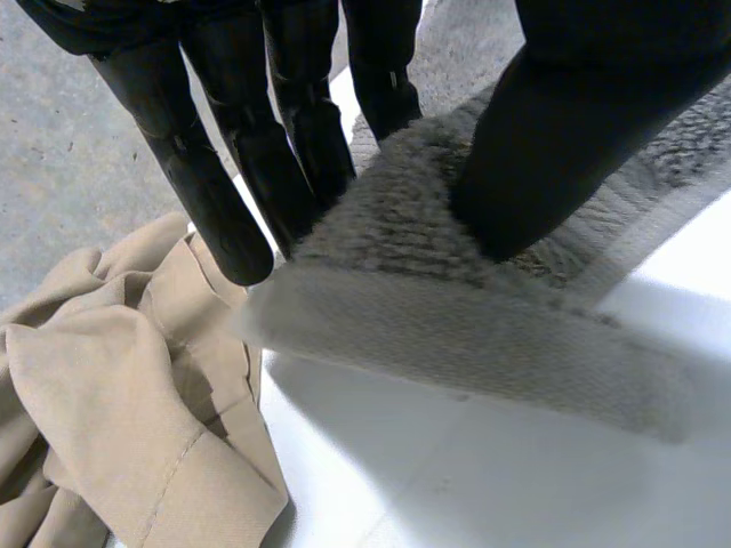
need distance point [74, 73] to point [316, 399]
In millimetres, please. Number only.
530
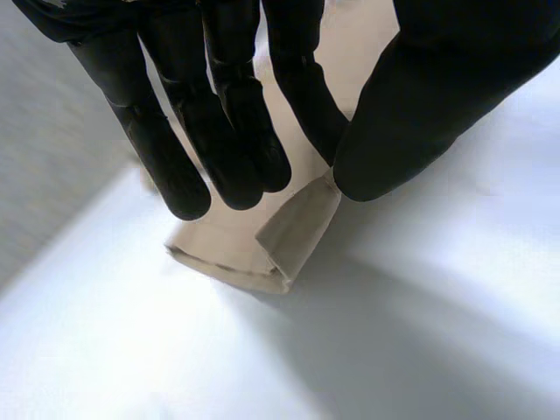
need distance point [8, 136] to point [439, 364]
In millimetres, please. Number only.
729
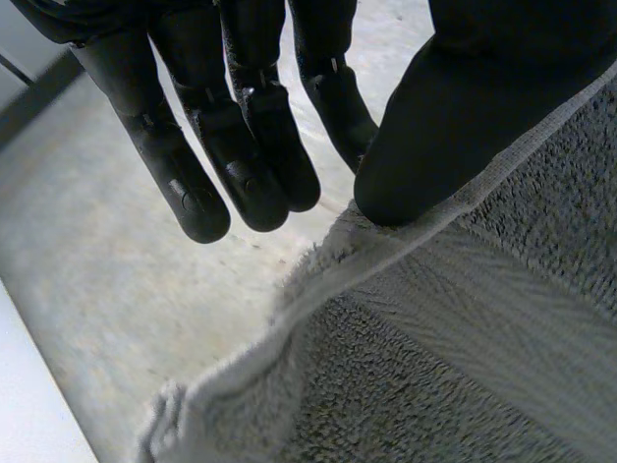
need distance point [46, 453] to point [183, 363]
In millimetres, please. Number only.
221
